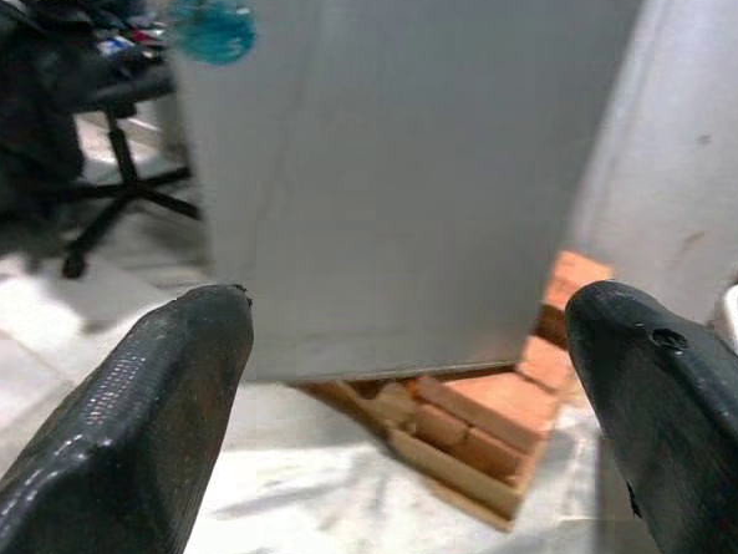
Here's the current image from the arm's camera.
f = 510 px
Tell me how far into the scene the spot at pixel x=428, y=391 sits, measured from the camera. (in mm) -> Approximately 824 mm.
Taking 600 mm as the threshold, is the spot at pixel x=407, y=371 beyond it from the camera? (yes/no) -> Yes.
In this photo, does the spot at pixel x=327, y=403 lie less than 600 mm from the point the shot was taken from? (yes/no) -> No.
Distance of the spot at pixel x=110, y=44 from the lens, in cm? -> Approximately 102.8 cm.
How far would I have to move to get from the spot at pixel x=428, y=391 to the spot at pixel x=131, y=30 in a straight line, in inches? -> Approximately 39.5 in.
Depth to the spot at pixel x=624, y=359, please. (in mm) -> Approximately 78 mm.
